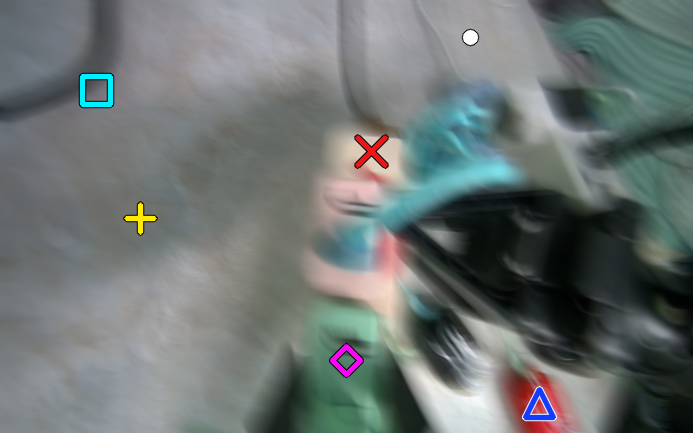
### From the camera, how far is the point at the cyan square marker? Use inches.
7.7 in

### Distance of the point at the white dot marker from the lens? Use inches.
14.7 in

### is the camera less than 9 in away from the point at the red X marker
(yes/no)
yes

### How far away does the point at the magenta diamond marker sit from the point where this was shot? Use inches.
3.1 in

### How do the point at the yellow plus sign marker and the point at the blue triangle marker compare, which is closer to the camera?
the point at the yellow plus sign marker

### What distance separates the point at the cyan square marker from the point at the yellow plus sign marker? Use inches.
4.1 in

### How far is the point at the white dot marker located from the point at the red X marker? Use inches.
14.0 in

